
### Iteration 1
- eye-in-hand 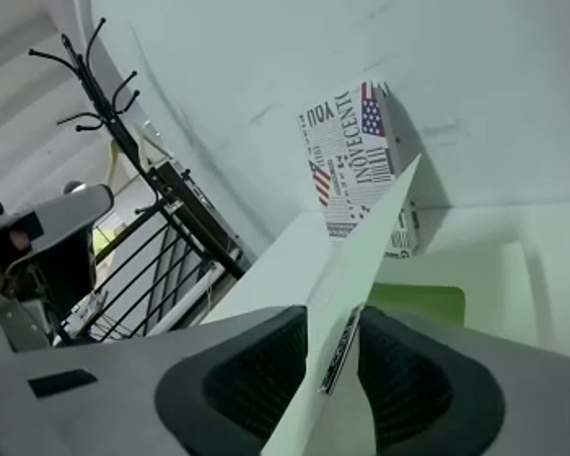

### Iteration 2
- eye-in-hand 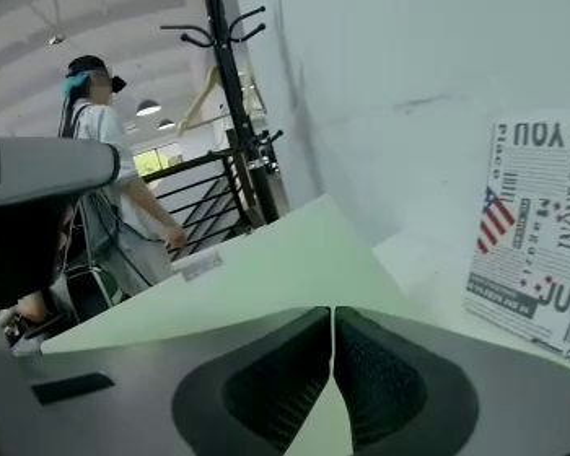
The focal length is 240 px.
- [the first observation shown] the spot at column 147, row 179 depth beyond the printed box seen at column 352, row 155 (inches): 19
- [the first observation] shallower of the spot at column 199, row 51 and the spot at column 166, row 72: spot at column 199, row 51
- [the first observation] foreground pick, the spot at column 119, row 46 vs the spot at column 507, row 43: spot at column 507, row 43
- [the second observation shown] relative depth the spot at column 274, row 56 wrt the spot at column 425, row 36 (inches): 22
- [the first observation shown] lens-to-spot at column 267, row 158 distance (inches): 25
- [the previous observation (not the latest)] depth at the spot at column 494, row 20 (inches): 5
